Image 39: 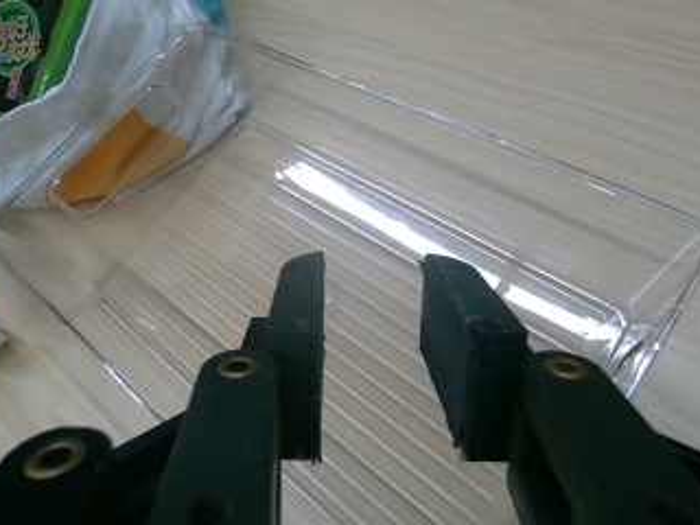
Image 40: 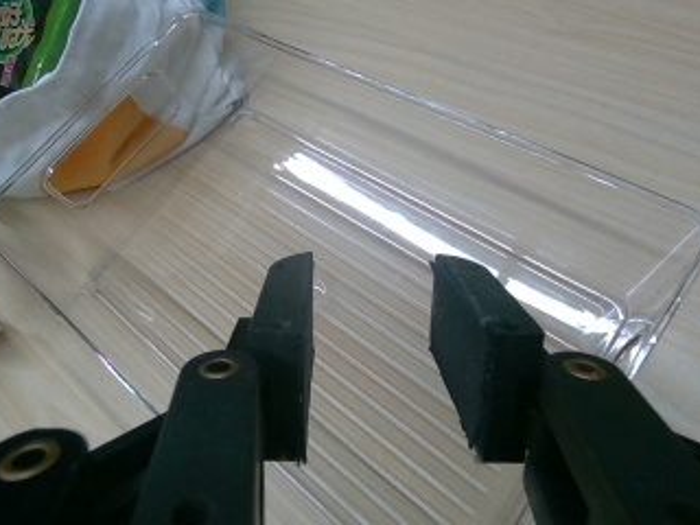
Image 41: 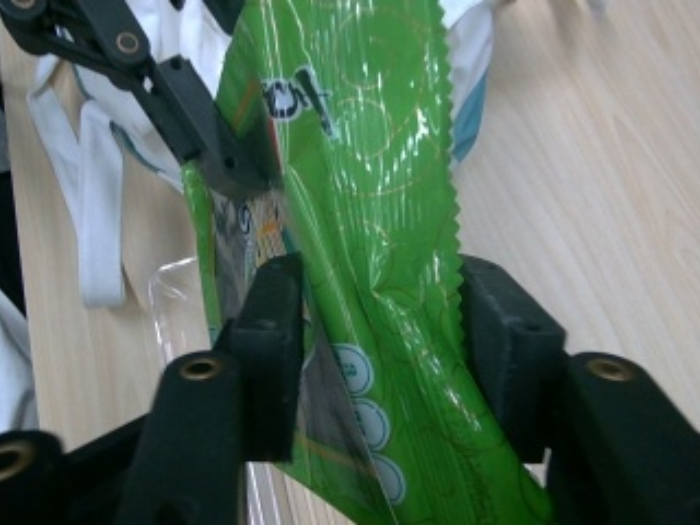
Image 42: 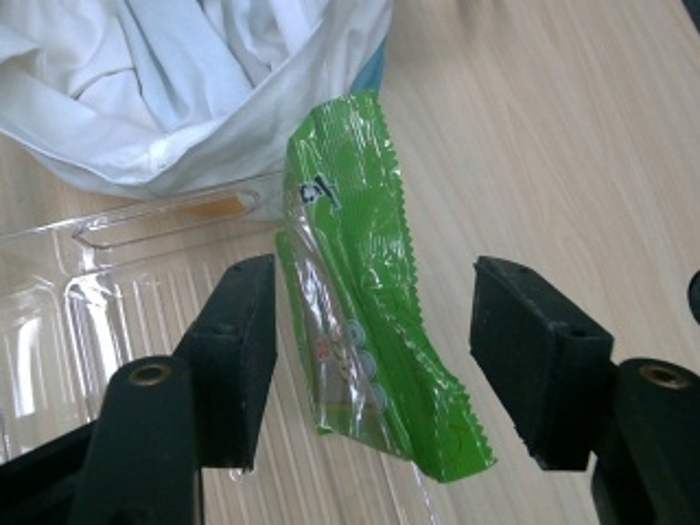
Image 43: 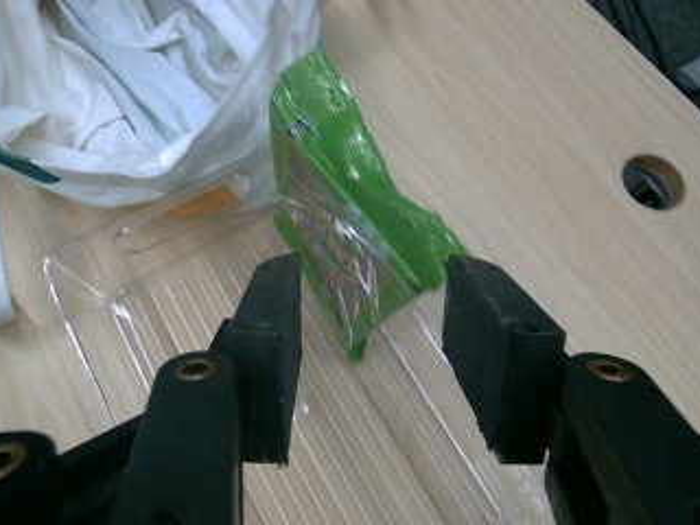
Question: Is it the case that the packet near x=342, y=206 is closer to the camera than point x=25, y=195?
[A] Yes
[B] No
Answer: A

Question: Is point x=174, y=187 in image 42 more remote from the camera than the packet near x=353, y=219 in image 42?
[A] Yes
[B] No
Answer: A

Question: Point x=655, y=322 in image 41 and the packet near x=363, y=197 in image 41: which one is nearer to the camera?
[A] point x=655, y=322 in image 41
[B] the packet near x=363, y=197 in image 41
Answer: B

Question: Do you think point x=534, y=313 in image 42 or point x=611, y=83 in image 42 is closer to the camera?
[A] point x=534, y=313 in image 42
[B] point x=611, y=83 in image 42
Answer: A

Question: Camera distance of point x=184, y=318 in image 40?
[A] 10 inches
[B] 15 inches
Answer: A

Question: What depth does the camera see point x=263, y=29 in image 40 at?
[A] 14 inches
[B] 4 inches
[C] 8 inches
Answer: A

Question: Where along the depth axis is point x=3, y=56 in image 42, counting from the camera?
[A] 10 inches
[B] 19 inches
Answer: A

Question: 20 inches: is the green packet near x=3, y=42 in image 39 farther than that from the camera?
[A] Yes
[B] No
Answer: B

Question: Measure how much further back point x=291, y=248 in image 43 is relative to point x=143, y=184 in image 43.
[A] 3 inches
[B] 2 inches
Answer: A

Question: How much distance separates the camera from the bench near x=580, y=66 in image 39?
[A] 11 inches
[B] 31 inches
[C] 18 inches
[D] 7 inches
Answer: A

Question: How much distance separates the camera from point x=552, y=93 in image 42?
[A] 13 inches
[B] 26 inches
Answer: A

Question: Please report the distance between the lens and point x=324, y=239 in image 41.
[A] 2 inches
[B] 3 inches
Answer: B

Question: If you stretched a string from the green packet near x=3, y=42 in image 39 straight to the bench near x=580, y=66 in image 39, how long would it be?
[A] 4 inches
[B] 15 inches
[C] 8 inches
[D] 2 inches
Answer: B

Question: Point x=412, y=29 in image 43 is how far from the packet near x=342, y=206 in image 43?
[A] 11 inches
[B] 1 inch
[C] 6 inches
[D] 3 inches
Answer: A

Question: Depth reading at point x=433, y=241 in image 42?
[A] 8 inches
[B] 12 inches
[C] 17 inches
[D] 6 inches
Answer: B

